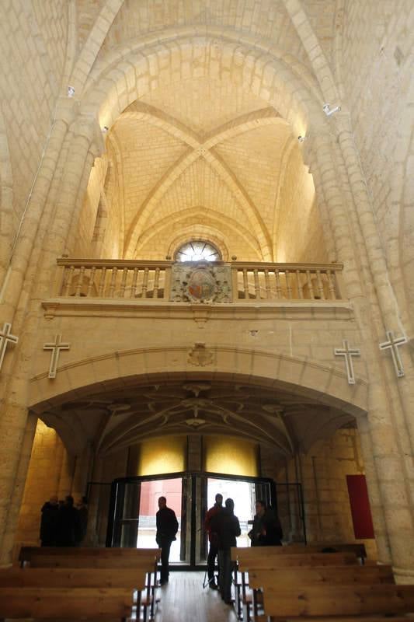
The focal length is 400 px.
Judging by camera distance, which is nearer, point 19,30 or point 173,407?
point 19,30

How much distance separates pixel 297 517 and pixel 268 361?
19.6 ft

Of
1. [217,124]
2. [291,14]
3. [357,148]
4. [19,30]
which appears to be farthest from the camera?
[217,124]

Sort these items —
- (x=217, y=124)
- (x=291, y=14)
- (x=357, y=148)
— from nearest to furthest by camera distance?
(x=357, y=148)
(x=291, y=14)
(x=217, y=124)

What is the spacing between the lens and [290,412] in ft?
29.3

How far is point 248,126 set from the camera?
13.2m

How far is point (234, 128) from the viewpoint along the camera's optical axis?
13.4 meters

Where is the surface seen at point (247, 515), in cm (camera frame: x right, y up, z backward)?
(97, -491, -959)

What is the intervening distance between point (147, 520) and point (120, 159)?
1115cm

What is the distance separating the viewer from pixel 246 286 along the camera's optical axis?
6.71 m

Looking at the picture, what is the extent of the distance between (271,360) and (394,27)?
5922 mm

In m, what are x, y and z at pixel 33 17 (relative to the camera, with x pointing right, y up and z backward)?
(-3.10, 5.25, -7.16)

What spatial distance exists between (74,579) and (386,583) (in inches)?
121

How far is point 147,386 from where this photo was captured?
23.2ft

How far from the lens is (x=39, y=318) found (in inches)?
243

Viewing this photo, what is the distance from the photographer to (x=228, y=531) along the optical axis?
5590mm

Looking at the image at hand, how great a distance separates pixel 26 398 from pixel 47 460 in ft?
17.6

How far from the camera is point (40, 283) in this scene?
6.39 meters

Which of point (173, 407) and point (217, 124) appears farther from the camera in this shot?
point (217, 124)

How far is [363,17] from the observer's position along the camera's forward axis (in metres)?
7.91

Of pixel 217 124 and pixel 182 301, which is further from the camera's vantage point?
pixel 217 124

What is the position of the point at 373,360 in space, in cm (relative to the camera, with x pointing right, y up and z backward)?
(246, -73, -591)

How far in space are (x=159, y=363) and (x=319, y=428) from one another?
4648 mm
